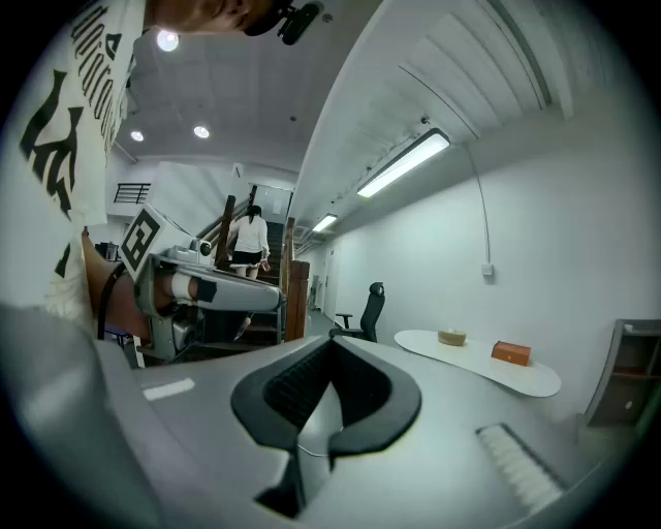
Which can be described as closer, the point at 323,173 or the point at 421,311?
the point at 421,311

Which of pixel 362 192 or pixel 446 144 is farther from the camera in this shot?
pixel 362 192

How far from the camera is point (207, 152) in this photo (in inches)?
162.68

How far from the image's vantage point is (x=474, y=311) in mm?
1014

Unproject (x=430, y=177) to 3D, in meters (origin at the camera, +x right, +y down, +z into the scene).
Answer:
(1.165, -1.011, 1.561)

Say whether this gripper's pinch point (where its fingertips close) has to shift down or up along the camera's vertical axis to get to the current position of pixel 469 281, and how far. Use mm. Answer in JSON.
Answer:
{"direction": "down", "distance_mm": 121}

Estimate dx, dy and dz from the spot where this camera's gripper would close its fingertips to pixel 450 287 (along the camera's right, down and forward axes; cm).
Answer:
(112.6, 19.4, 116.1)

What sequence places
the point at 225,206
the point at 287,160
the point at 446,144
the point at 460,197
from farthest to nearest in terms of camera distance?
the point at 287,160 → the point at 225,206 → the point at 460,197 → the point at 446,144

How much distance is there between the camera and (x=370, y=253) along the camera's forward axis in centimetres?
266.0

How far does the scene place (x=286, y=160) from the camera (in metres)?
5.157

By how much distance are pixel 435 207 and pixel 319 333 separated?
2915 mm

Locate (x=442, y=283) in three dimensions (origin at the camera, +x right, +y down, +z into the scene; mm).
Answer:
(1088, 218, 1357)

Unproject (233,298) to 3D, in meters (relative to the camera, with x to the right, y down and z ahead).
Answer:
(-0.090, 0.033, 0.126)

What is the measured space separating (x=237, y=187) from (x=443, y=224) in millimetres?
4642

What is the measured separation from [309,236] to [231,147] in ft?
14.097

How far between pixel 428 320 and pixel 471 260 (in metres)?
0.748

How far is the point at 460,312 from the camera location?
1.139 meters

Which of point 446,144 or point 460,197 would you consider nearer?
point 446,144

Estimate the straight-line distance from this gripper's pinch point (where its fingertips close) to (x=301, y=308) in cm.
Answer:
132.0

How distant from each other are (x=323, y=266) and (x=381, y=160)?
3.798 meters

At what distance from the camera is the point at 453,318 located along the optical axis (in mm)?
1184

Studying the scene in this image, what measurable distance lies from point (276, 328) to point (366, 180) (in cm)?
241.2

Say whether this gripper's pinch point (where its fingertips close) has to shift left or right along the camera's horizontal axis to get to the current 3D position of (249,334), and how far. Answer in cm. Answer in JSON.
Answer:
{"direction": "left", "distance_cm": 103.7}

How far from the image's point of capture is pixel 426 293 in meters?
1.526

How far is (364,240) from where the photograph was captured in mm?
2891

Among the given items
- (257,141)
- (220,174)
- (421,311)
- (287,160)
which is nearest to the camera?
(421,311)

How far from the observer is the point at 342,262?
374.0 centimetres
